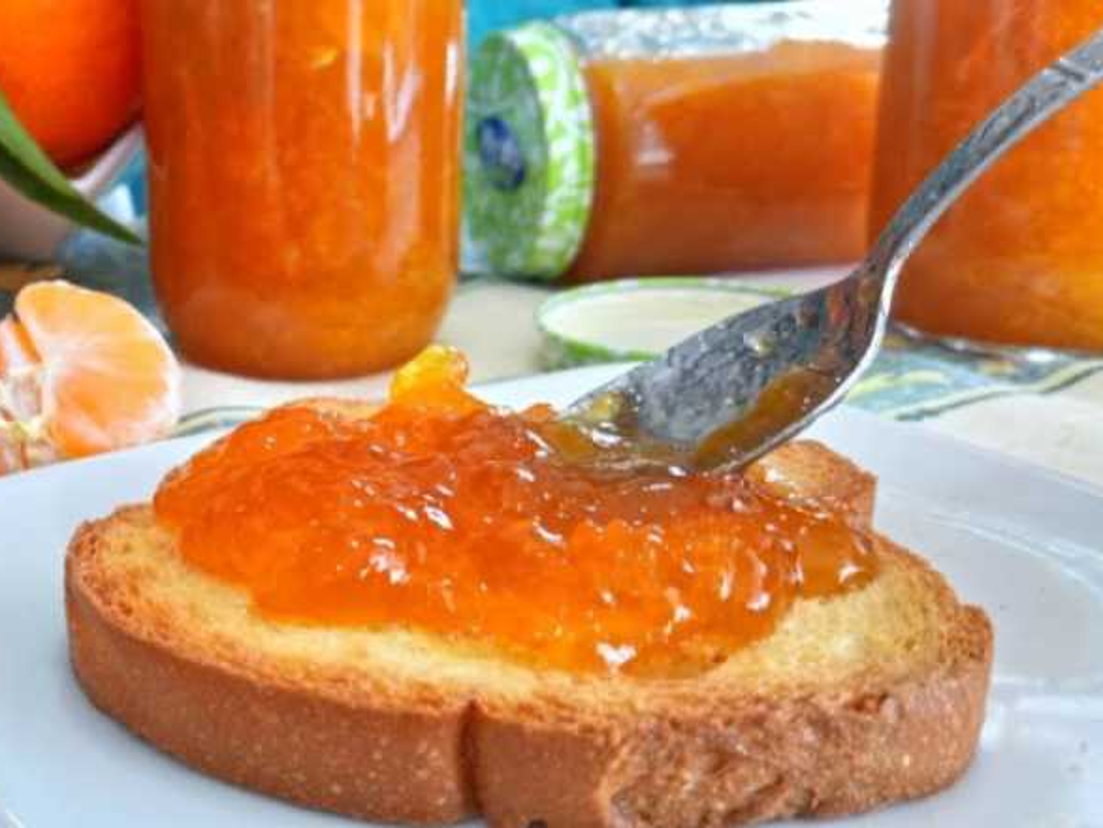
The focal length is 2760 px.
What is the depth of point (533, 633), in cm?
33.2
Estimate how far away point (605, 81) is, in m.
0.538
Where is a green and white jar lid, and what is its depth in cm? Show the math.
Pixel: (526, 155)
Edge pixels: (520, 275), (531, 23)
Apparent span = sqrt((531 - 520)^2 + (275 - 23)^2) = 252 px
Real span: about 5.0 cm
Depth = focal length * real span / apparent span = 2760 * 5.0 / 252 = 54.8 cm
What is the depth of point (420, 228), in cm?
48.6
